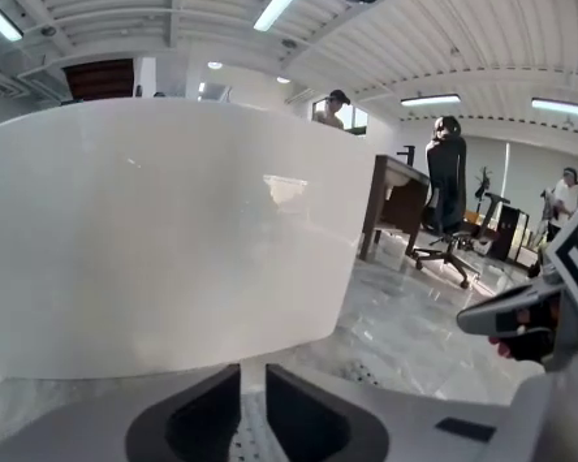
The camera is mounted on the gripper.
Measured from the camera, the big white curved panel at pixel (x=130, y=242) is 26.3 cm away.
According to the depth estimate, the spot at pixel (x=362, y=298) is 85.8 cm from the camera.
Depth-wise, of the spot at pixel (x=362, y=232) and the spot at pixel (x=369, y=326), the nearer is the spot at pixel (x=369, y=326).
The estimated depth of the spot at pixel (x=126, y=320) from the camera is 26.7 cm.
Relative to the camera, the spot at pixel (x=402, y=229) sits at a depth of 185.2 cm.
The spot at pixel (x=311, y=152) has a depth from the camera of 41.6 cm.
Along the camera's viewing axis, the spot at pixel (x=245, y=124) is 33.2 cm out.
